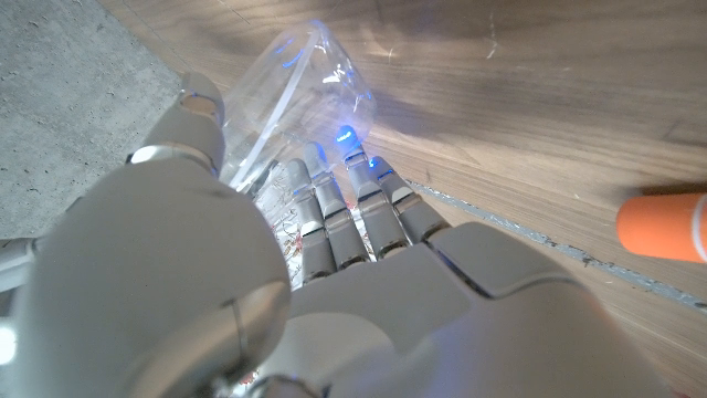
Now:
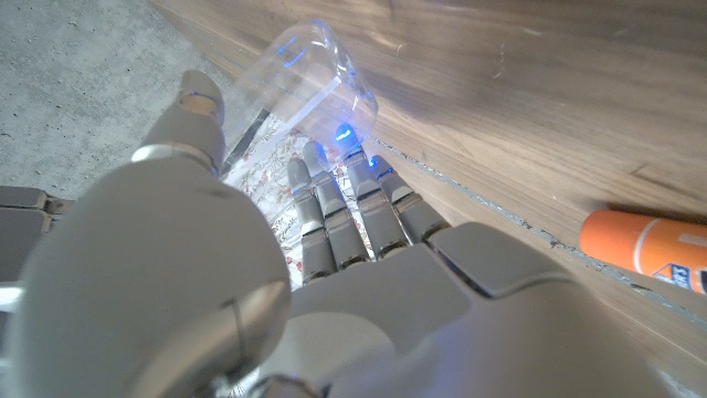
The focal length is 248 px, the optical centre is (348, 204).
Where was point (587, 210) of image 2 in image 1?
[618, 204]
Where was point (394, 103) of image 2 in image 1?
[393, 119]
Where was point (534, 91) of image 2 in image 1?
[532, 61]
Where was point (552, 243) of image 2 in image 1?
[585, 261]
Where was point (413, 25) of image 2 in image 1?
[401, 22]
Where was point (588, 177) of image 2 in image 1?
[611, 158]
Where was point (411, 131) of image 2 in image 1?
[412, 148]
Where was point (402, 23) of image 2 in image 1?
[391, 23]
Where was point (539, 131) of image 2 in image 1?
[545, 110]
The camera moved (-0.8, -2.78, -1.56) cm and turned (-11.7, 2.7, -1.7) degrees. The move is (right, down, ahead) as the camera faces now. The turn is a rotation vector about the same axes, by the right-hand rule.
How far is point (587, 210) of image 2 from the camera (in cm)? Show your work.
In image 1: (618, 204)
Lens distortion: small
Without the rotation = (618, 204) rotated by (11.7, -2.7, 1.7) degrees = (599, 162)
Parallax in y = 162 − 210 = -48 px
Pixels from centre = 162 − 204 = -42 px
Depth = (focal length × move down − pixels from centre × move ahead) / parallax = (248 × (-2.78) − (-42) × (-1.56)) / (-48) = (-689.44 − 65.52) / (-48) = -754.96 / (-48) = 15.7 cm
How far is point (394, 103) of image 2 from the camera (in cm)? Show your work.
In image 1: (393, 119)
Lens distortion: small, but non-square pixels can throw off triangulation
Depth by eye ≈ 20.8 cm
